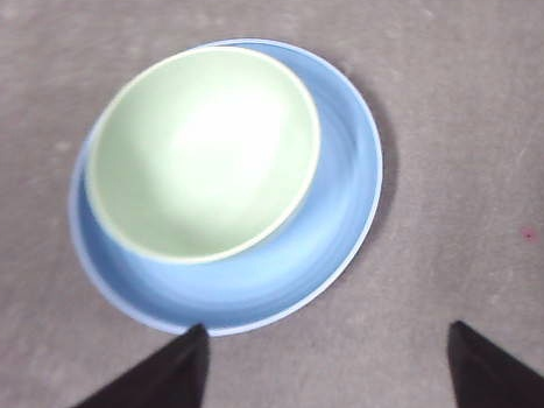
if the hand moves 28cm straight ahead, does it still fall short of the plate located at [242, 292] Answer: no
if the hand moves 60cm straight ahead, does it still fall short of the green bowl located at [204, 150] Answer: no
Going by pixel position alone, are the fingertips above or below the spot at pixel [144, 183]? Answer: In the photo, the fingertips are below the spot at pixel [144, 183].
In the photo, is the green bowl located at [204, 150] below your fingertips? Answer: No.
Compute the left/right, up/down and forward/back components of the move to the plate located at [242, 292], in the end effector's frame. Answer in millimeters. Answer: Shift 52mm to the left, 91mm down and 182mm forward.
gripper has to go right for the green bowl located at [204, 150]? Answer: no
